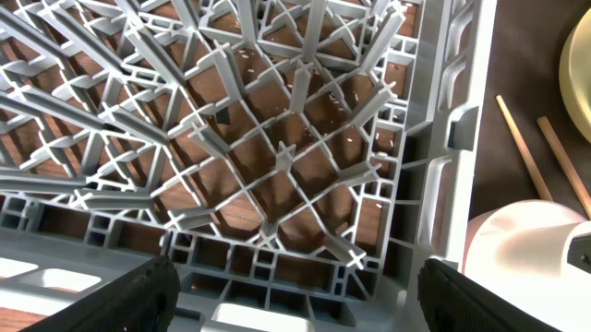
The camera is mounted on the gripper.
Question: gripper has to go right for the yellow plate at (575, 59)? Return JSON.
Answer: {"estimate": true}

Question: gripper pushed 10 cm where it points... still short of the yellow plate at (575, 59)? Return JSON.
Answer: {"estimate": true}

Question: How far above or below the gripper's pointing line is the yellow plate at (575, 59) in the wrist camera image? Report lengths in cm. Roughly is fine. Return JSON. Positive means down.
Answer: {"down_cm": -4}

